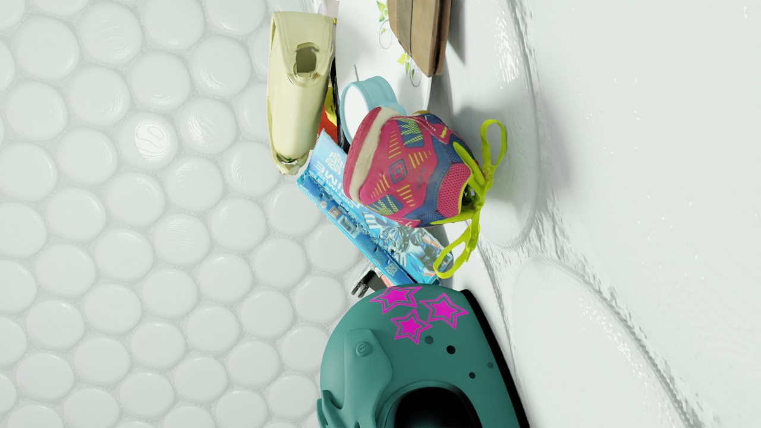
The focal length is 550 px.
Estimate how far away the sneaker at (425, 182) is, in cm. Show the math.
Opposite edges: (492, 119), (441, 279)
True span across the view ≈ 13.3 cm
Span in pixels = √((492 − 441)² + (279 − 119)²) = 168 px
Depth = focal length × true span / span in pixels = 550 × 13.3 / 168 = 43.5 cm
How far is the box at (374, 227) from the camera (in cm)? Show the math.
Opposite edges: (310, 157), (436, 281)
True span across the view ≈ 24.4 cm
Span in pixels = √((436 − 310)² + (281 − 157)²) = 177 px
Depth = focal length × true span / span in pixels = 550 × 24.4 / 177 = 75.8 cm
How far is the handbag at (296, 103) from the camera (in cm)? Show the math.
Opposite edges: (304, 12), (290, 174)
True span across the view ≈ 22.3 cm
Span in pixels = √((304 − 290)² + (174 − 12)²) = 163 px
Depth = focal length × true span / span in pixels = 550 × 22.3 / 163 = 75.2 cm
